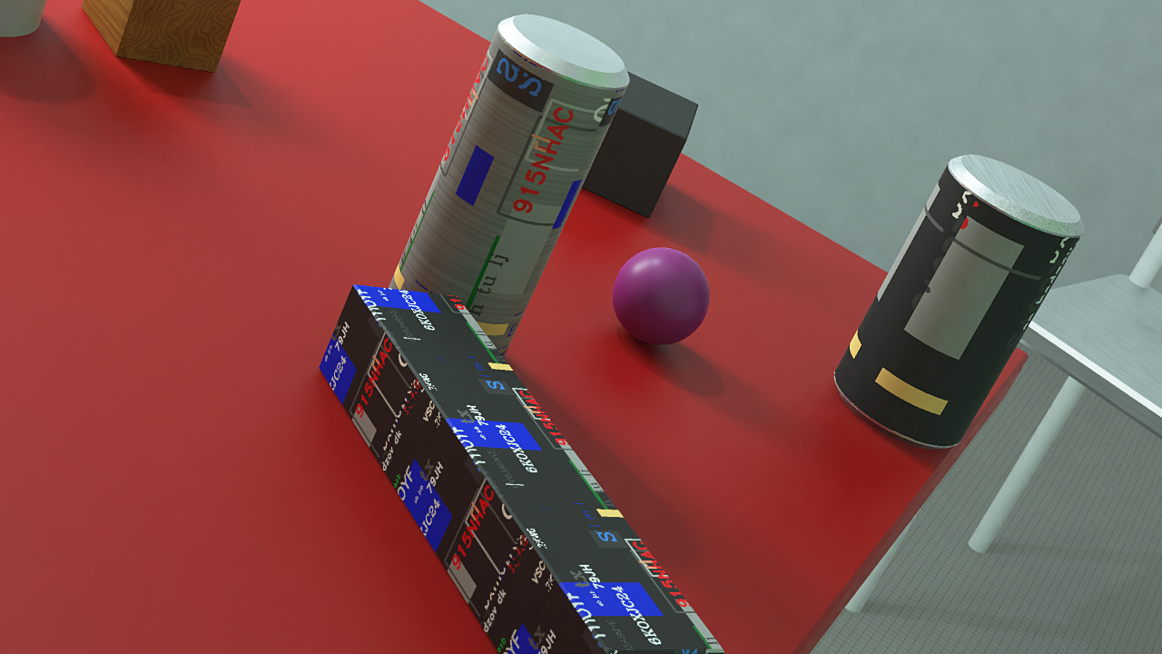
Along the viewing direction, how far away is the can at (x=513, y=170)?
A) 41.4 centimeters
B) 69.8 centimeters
B) 69.8 centimeters
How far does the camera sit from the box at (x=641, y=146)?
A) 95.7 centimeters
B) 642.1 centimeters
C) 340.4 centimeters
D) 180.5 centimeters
A) 95.7 centimeters
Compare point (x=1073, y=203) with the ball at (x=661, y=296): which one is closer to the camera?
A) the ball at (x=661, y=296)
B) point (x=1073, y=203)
A) the ball at (x=661, y=296)
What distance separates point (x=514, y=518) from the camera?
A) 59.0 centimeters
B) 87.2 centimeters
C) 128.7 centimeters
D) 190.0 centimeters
A) 59.0 centimeters
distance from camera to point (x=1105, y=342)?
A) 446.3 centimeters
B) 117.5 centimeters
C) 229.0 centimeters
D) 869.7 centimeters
C) 229.0 centimeters
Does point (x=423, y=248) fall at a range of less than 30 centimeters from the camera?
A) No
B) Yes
A) No
